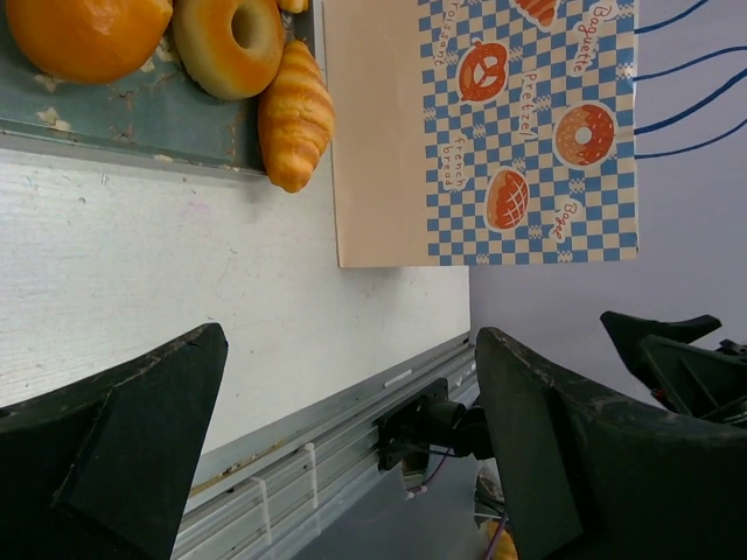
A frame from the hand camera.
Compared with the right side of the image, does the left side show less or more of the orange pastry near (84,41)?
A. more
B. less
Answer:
A.
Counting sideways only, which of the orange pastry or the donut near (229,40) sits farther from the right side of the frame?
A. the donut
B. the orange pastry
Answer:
B.
